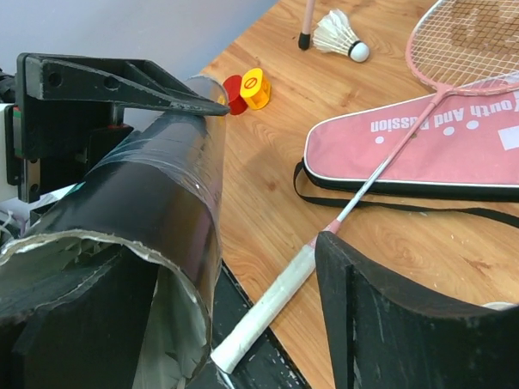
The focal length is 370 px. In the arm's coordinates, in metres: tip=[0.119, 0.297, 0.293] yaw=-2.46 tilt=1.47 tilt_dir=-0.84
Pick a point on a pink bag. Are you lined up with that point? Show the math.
Pink bag: at (518, 145)
Spot straight below the gripper: (368, 349)
Gap right in the image ≈ 0.184 m
Gap up in the image ≈ 0.178 m
Image right, in the arm's axes = (cos(yaw), sin(yaw)) = (cos(-2.46), sin(-2.46)) = (-0.777, -0.630)
Image up, in the arm's axes = (-sin(yaw), cos(yaw)) = (0.630, -0.777)
Move = gap right × image right + gap up × image up = 0.184 × (-0.777, -0.630) + 0.178 × (0.630, -0.777) = (-0.031, -0.254) m
New position = tip + move = (0.119, 0.297) + (-0.031, -0.254) = (0.088, 0.043) m
Distance to move = √((-0.031)² + (-0.254)²) = 0.256 m
Lined up (within 0.02 m)? 0.256 ≥ 0.02, so no
